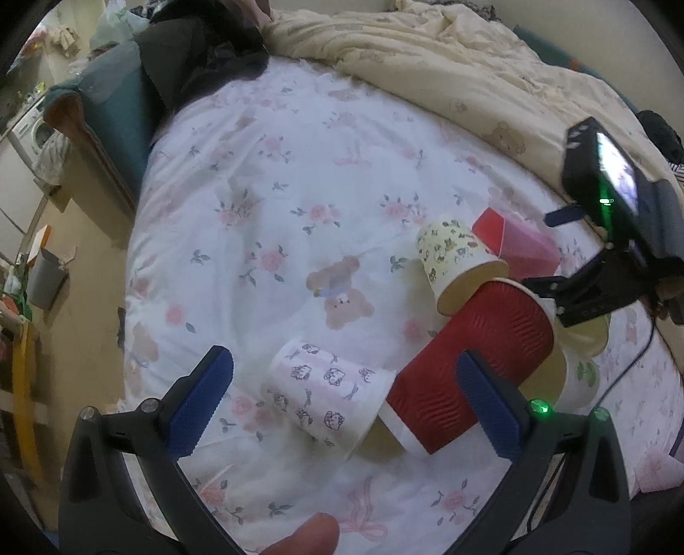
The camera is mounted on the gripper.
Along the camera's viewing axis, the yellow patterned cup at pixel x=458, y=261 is 18.2 centimetres out.
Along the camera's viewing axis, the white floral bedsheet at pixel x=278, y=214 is 26.1 centimetres out.
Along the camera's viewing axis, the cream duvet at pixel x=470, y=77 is 31.2 centimetres out.
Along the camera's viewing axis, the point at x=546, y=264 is 21.0 centimetres out.
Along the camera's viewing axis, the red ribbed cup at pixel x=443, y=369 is 14.6 centimetres out.
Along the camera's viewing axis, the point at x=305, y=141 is 31.6 centimetres out.
